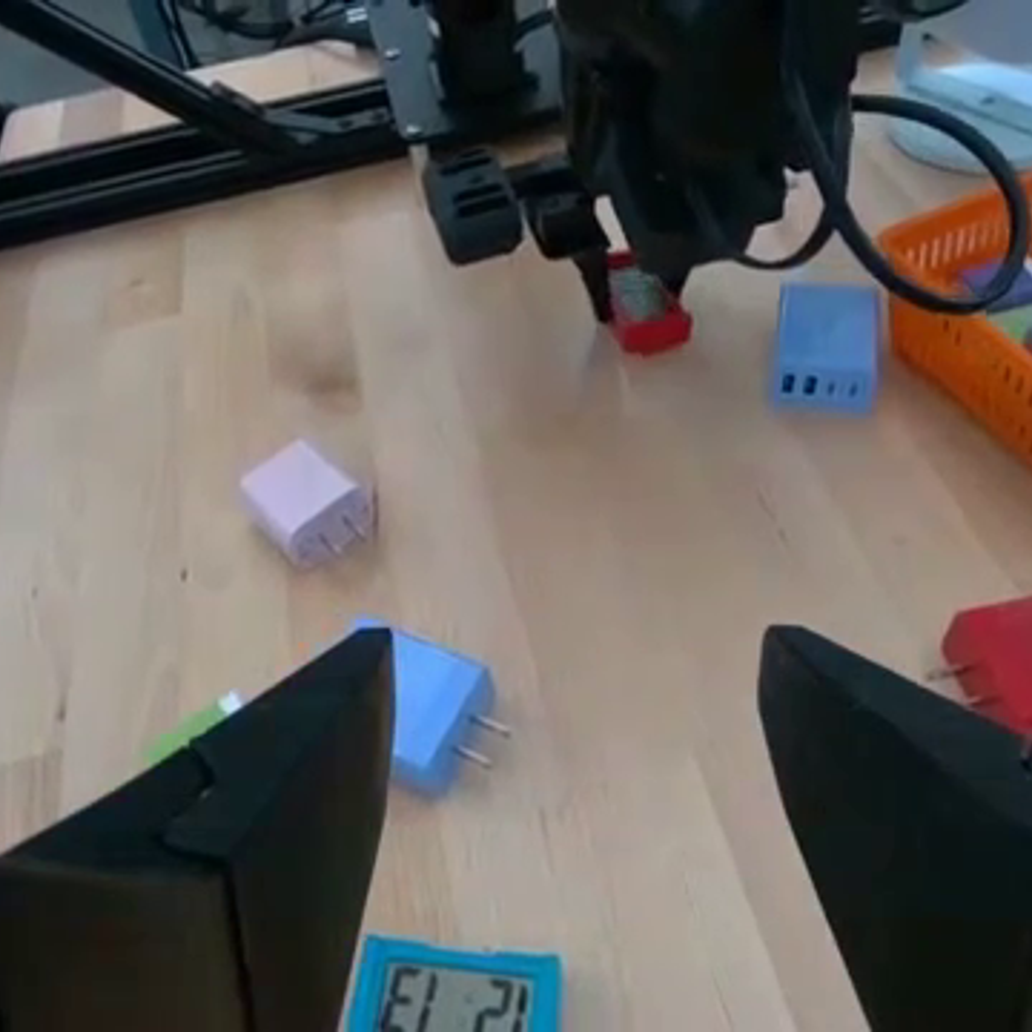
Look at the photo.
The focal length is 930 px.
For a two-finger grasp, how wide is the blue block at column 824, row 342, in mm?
48

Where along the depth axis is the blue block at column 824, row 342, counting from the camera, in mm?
414

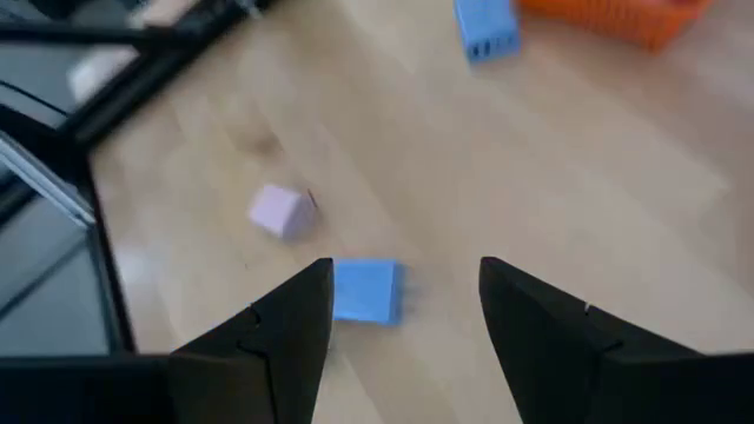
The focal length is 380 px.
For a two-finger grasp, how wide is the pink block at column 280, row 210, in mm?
60

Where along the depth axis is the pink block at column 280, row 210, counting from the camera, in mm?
333

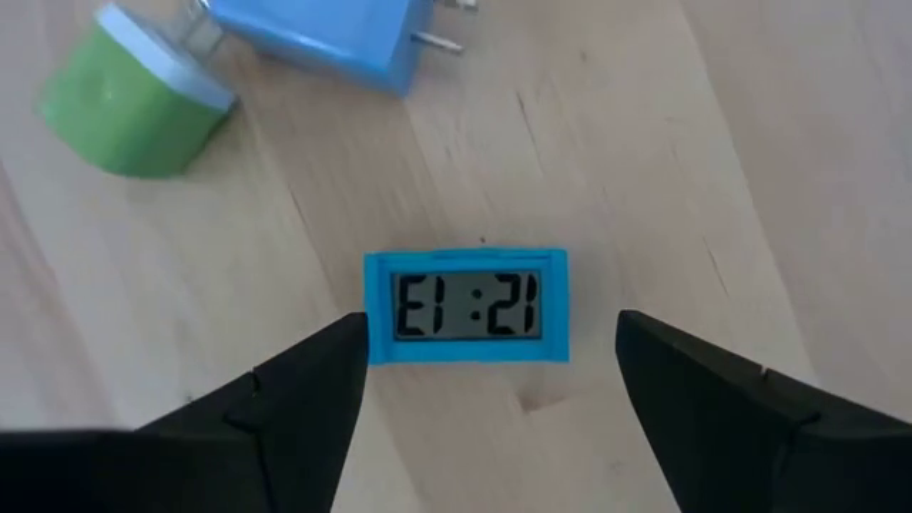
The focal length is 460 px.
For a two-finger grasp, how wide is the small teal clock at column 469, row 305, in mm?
35

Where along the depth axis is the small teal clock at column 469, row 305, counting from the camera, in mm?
145

